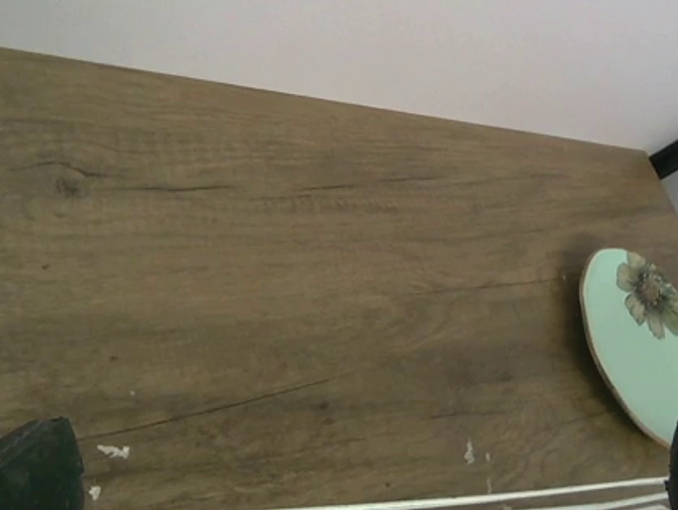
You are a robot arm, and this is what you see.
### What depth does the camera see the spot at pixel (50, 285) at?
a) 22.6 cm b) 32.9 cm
b

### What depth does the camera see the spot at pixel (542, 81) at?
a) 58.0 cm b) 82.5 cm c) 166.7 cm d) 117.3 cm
a

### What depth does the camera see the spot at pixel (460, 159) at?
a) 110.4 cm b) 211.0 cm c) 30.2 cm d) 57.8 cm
d

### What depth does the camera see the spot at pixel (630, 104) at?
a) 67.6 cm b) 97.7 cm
a

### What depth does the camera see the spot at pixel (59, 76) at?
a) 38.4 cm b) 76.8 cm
a

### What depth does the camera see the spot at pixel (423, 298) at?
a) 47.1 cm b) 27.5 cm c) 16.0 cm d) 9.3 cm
a

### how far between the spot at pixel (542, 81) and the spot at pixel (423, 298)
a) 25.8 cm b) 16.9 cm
a

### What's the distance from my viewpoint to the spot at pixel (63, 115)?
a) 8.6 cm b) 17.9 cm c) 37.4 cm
c

